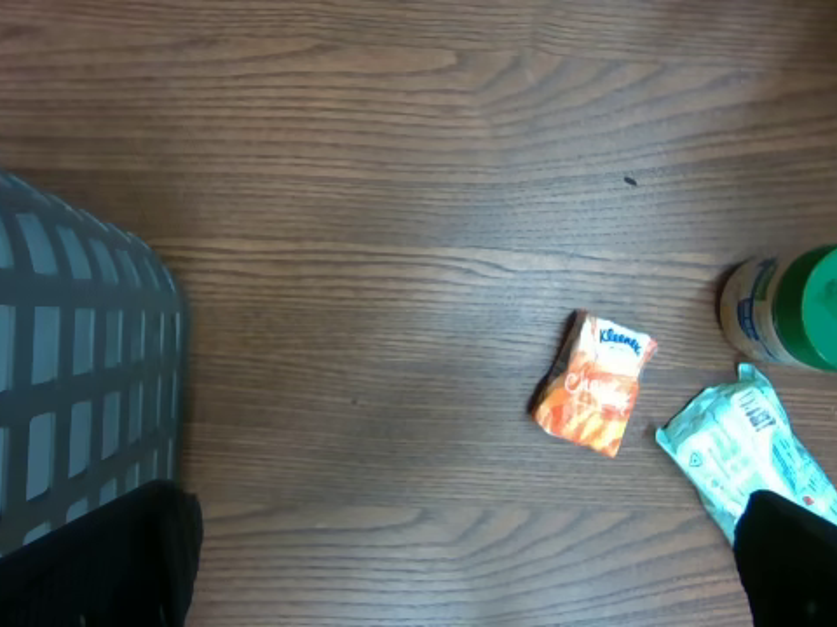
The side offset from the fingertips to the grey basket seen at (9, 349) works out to 13.9 centimetres left.
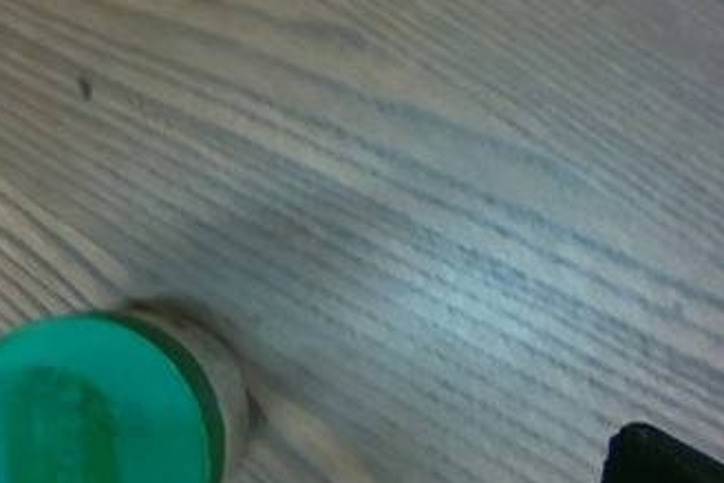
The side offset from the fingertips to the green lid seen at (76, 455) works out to 4.2 centimetres left.
